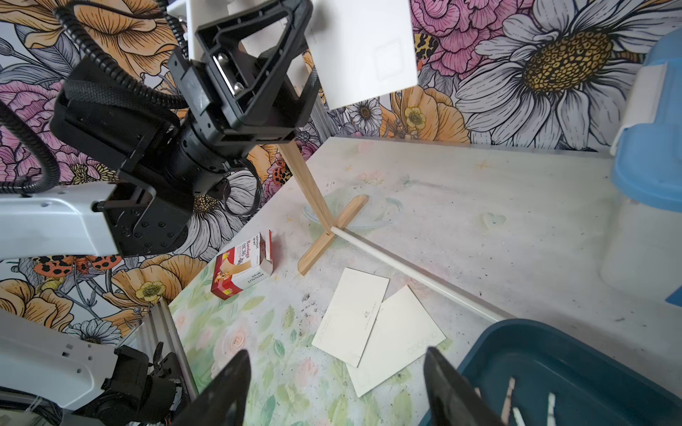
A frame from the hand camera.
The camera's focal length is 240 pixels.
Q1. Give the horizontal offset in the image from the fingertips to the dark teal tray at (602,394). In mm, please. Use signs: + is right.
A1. 263

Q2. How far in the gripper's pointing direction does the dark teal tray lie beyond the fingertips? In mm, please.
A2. 79

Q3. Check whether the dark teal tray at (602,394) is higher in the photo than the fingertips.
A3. no

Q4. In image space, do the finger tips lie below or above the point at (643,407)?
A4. above

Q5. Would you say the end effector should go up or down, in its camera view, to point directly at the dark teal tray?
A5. down

